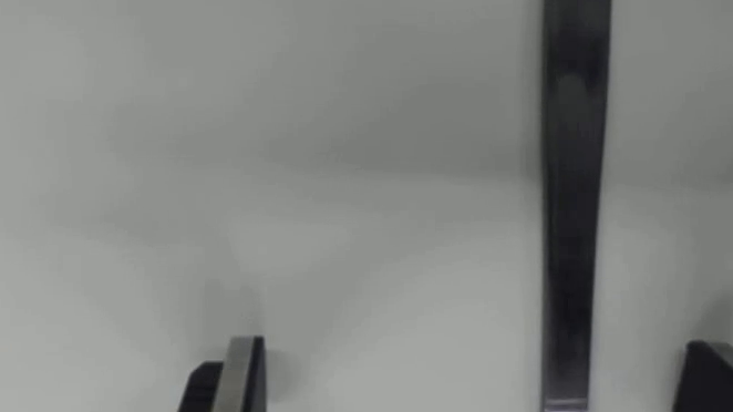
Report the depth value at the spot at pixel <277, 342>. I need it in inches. Its depth is about 6.0 in.
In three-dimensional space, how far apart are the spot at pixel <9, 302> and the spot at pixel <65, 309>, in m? Just about 0.012 m.
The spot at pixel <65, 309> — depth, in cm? That's 14.9 cm.
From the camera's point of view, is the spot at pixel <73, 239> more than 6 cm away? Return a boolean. True
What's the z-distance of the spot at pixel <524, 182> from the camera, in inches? Its depth is about 5.8 in.
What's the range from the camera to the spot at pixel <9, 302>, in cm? 14.9 cm or so.
